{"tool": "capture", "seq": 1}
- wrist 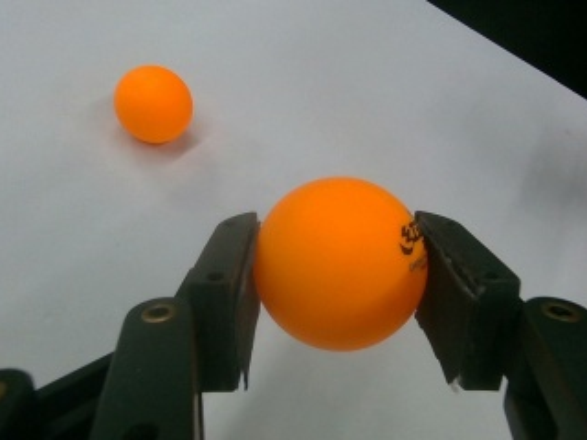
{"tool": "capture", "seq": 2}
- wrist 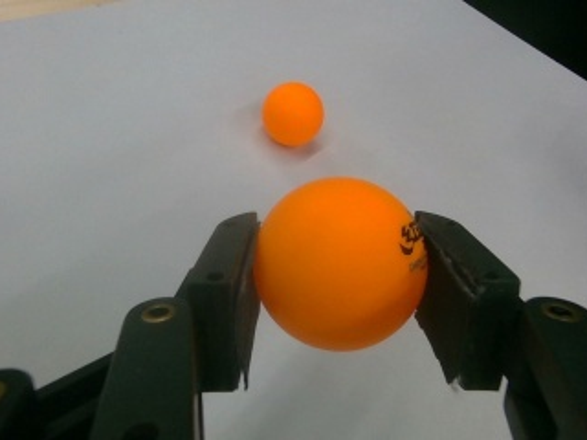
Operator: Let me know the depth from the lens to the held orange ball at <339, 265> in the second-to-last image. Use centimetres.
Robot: 6.7 cm.
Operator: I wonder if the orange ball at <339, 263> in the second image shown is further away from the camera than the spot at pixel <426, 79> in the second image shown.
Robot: No
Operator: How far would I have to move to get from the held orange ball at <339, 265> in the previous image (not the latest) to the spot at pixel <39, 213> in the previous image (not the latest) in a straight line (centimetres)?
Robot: Just about 17.1 cm.
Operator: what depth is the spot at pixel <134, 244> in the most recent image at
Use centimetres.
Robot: It's 20.2 cm away.
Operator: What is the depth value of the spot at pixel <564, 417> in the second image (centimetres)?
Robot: Roughly 5.1 cm.
